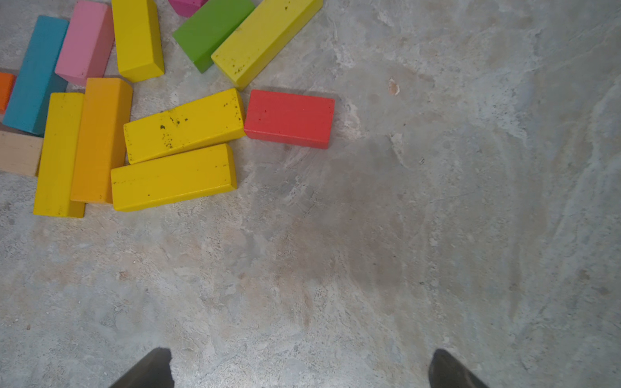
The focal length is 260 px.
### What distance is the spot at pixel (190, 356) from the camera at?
17.9 cm

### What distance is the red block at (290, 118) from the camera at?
18.7 cm

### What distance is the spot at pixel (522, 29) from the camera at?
20.1 cm

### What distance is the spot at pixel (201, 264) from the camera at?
18.9 cm

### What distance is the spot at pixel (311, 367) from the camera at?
17.4 cm

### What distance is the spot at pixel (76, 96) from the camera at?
20.2 cm

